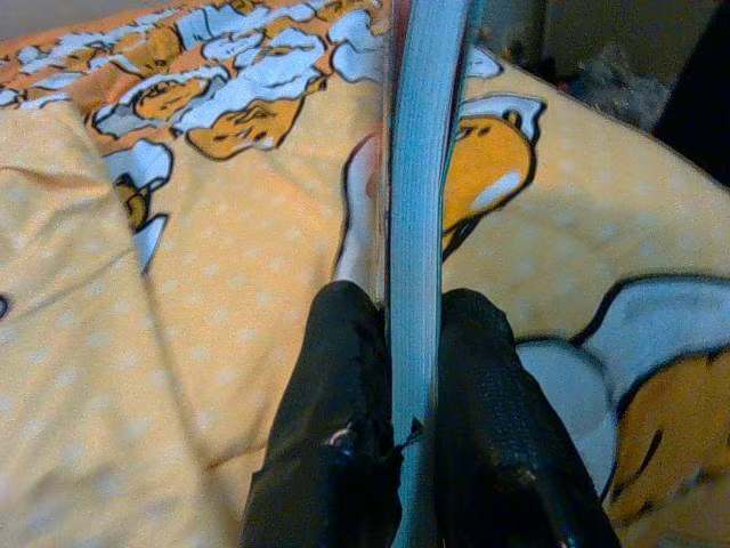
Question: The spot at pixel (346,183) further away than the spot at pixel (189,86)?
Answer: No.

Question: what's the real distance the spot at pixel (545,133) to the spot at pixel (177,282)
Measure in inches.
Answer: The distance is about 12 inches.

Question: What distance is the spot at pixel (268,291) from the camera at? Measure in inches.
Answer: Roughly 12 inches.

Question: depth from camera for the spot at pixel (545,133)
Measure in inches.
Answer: It's roughly 14 inches from the lens.

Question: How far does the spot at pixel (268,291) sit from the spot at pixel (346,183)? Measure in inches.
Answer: approx 4 inches

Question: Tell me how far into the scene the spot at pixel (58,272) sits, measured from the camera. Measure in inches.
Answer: Estimated at 12 inches.

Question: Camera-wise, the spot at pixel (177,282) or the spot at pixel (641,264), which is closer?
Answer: The spot at pixel (641,264) is nearer.

